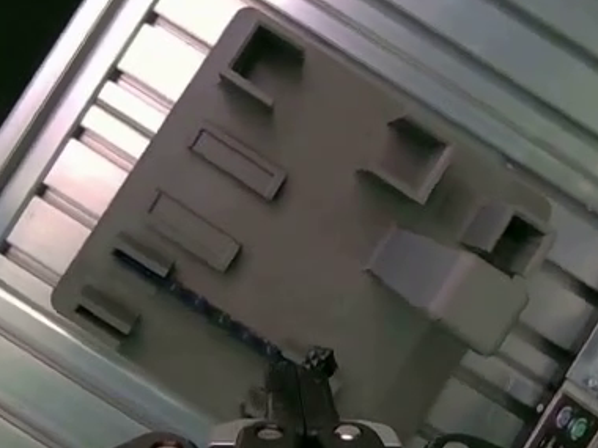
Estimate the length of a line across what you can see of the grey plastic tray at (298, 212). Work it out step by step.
Physical size ~ 21.6 cm
Edge pixels: (148, 150), (460, 356)
Size in pixels = sqrt((460 - 148)**2 + (356 - 150)**2) = 374 px
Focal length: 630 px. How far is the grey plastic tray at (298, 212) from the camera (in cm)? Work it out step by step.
Distance = focal length * physical size / size in pixels = 630 * 21.6 / 374 = 36.4 cm
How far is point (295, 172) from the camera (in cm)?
35.8
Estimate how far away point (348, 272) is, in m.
0.356
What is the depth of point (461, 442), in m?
0.113
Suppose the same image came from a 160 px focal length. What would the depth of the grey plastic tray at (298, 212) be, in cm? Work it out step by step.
Distance = focal length * physical size / size in pixels = 160 * 21.6 / 374 = 9.2 cm
